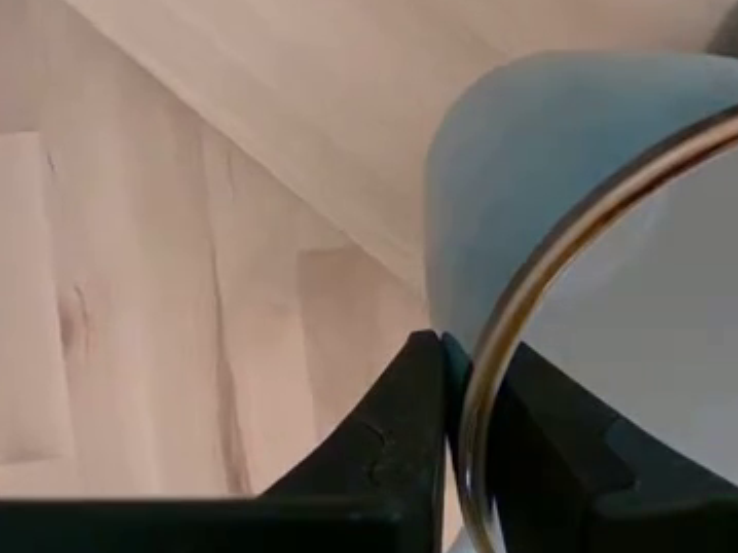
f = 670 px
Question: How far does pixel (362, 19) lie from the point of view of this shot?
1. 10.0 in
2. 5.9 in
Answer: 1.

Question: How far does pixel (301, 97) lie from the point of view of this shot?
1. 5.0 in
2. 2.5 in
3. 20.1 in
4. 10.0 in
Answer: 4.

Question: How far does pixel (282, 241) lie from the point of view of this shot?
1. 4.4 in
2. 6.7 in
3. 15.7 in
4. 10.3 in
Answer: 3.

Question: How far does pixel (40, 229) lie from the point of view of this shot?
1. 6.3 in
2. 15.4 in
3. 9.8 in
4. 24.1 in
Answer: 2.

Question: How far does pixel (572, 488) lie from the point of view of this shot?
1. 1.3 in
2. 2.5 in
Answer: 2.

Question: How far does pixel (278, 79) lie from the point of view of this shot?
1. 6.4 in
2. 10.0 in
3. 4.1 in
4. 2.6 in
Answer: 2.

